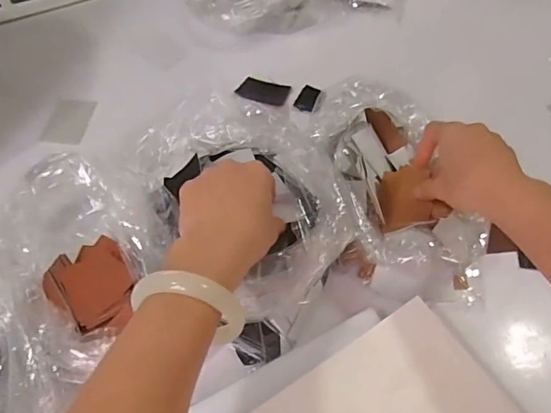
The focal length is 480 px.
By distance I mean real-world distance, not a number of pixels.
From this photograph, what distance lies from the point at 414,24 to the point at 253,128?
1.246ft

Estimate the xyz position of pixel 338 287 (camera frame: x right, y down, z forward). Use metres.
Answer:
(0.061, 0.079, 0.453)

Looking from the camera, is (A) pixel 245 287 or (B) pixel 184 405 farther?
(A) pixel 245 287

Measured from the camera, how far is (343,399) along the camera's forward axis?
35.8 cm

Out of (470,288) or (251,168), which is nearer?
(251,168)

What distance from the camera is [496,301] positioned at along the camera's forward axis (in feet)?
1.425

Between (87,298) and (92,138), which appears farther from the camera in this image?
(92,138)

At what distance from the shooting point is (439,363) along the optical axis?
370mm

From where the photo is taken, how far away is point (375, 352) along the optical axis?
1.239 ft

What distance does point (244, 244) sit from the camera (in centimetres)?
31.4

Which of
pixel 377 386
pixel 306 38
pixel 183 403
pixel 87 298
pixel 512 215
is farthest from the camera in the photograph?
pixel 306 38

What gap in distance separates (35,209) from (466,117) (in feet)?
1.680

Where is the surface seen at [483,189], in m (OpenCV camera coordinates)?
(0.154, -0.013, 0.346)

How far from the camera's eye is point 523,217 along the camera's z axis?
0.316 m

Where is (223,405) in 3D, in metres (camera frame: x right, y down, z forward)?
(-0.040, 0.155, 0.362)

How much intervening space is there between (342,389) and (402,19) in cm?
55.1

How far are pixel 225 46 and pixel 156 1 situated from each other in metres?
0.118

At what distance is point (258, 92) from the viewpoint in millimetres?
611

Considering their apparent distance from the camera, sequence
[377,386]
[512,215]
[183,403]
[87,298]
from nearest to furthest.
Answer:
[183,403], [512,215], [377,386], [87,298]

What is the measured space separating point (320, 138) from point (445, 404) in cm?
26.3

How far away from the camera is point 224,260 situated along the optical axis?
0.300m

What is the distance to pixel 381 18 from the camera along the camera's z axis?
0.684m

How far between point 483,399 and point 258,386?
17.7 centimetres
